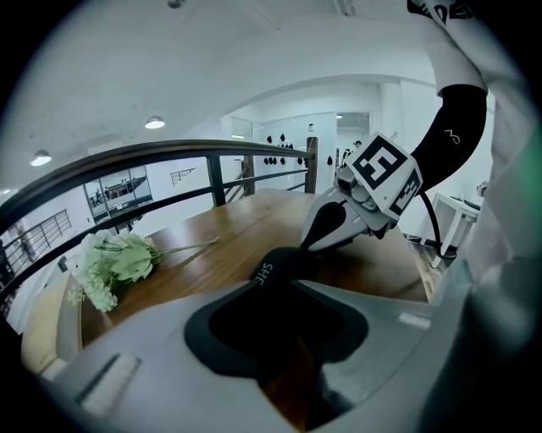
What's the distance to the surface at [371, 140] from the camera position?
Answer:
~11.9 centimeters.
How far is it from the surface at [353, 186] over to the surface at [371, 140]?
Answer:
~6.3 centimeters.
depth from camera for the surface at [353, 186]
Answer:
~15.0 centimeters.
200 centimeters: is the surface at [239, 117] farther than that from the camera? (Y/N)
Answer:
Y.
